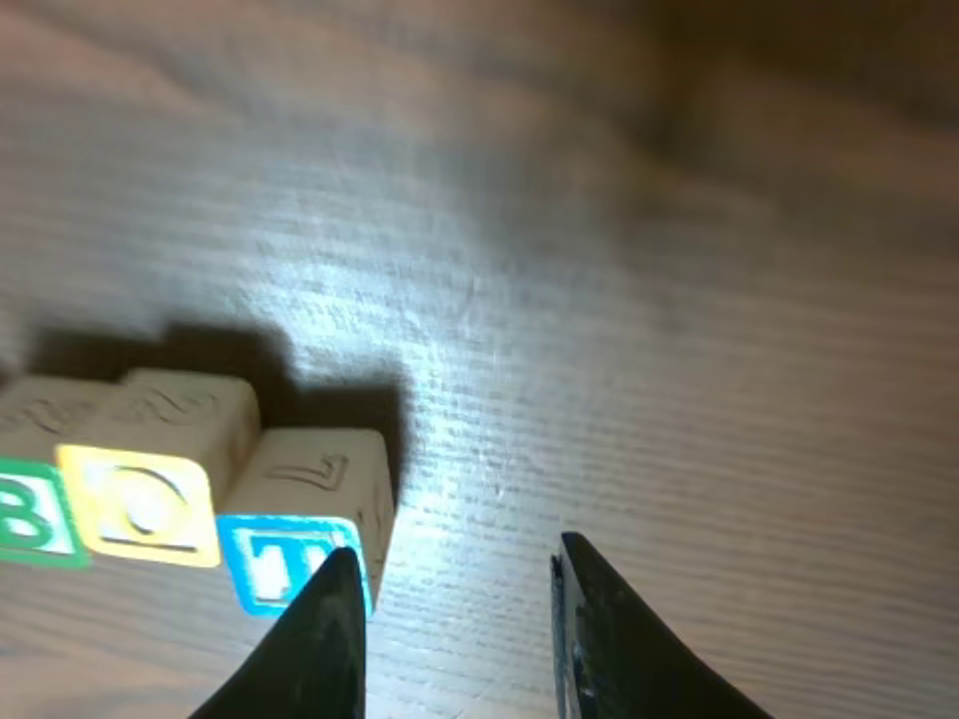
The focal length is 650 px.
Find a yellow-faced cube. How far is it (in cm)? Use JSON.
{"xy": [156, 452], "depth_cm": 12.7}
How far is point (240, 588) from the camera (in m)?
0.142
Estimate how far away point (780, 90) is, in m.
0.111
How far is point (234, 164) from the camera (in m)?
0.127
